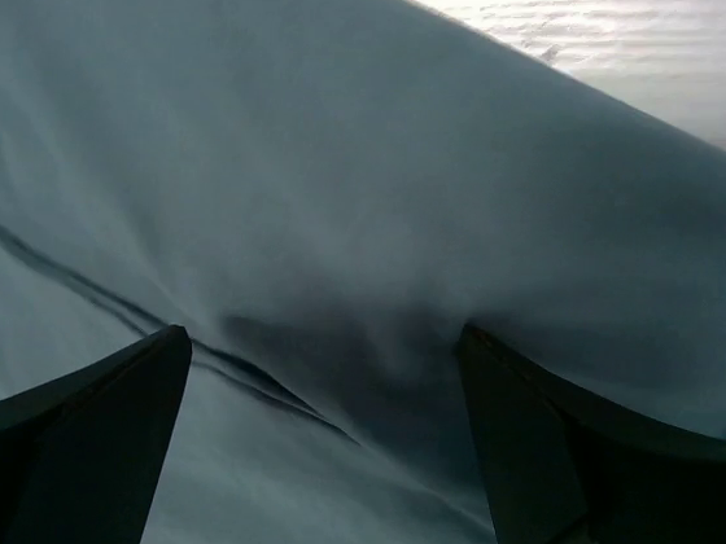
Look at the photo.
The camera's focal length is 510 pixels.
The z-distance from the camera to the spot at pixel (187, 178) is 16.9 centimeters.
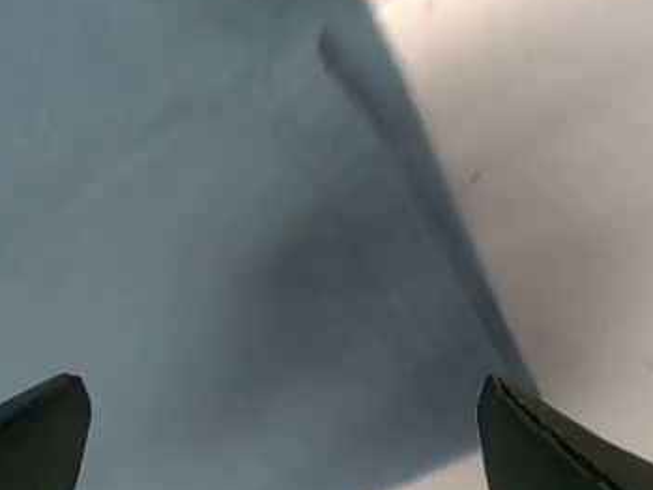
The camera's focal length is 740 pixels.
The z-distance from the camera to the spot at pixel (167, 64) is 21.3 centimeters.
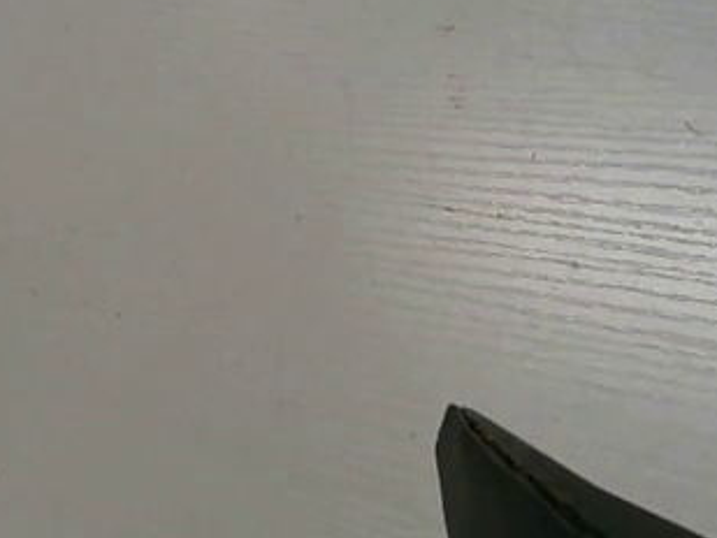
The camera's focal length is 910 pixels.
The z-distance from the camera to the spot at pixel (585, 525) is 9.7 centimeters.
